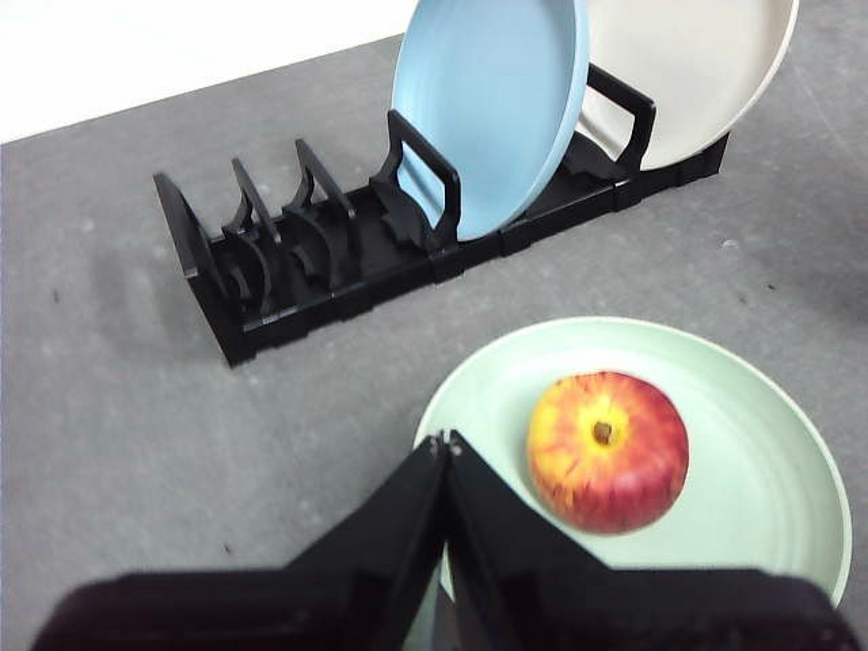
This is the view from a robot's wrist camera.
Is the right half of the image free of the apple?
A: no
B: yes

A

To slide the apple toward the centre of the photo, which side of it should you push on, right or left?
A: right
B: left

A

